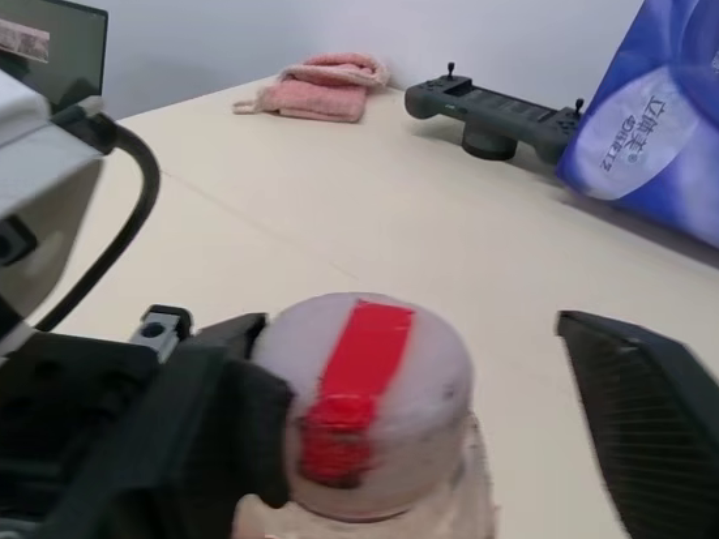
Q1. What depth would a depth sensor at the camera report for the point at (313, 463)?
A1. approx. 8.4 centimetres

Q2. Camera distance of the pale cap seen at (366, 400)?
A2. approx. 8.2 centimetres

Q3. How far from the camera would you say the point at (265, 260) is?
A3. approx. 40.4 centimetres

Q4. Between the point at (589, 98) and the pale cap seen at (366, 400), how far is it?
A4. approx. 61.1 centimetres

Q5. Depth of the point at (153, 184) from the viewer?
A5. approx. 15.6 centimetres

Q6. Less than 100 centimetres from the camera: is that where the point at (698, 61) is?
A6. yes

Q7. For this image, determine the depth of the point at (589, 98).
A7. approx. 59.0 centimetres

